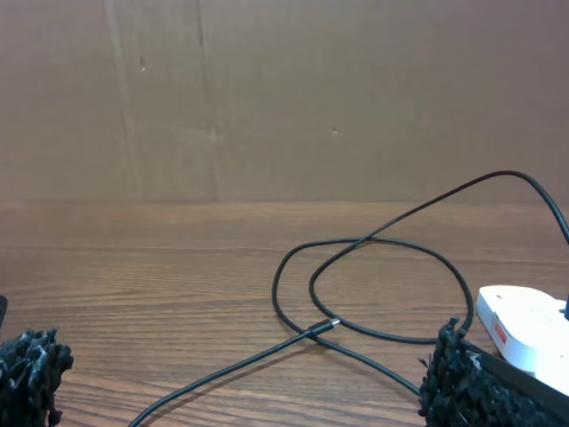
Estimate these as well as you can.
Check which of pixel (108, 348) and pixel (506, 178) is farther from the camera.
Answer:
Pixel (506, 178)
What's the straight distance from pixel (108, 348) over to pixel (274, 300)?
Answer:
6.6 inches
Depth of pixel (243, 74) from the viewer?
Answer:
22.6 inches
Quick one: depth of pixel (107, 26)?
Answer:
22.0 inches
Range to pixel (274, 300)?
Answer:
15.9 inches
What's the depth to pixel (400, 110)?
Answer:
22.8 inches
